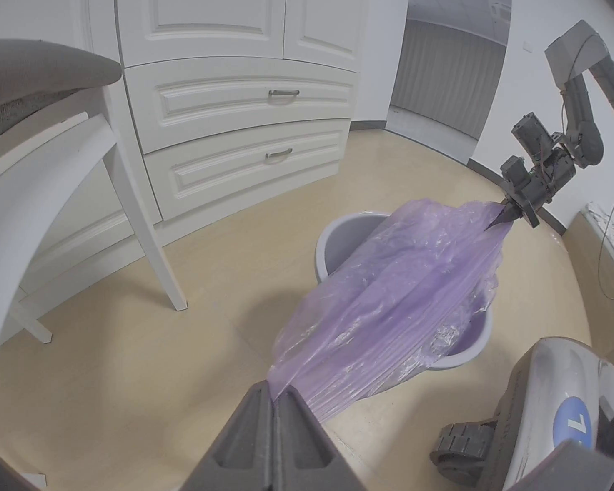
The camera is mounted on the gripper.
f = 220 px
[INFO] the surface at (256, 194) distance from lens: 27.9 in
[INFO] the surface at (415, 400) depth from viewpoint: 13.0 in
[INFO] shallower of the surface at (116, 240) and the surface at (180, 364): The surface at (180, 364)
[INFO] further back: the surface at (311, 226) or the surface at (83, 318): The surface at (311, 226)
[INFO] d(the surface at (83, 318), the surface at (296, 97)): 32.8 in
